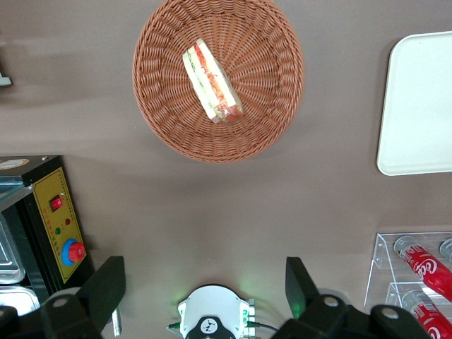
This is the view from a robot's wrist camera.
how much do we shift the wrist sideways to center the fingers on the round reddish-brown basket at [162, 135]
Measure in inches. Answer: 4.1 in left
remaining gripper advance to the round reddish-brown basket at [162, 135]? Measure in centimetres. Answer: 35.4 cm
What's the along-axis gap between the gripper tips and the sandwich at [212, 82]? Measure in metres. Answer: 0.289 m
